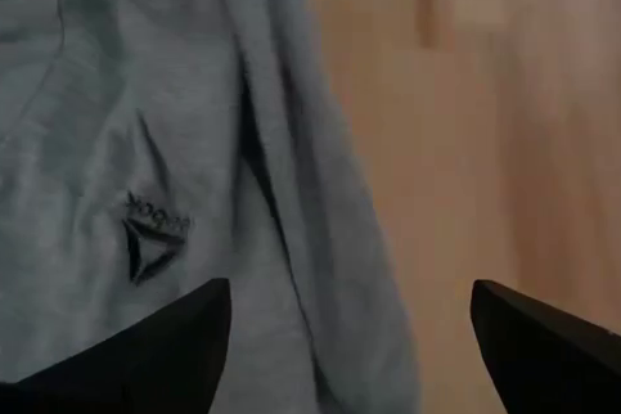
<question>hmm, the grey cloth at pixel (81, 131)... left of my hand or right?</question>
<answer>left</answer>
<question>Measured only along the gripper's pointing direction, how far away from the fingertips is the grey cloth at pixel (81, 131) (cm)?</question>
<answer>about 11.6 cm</answer>
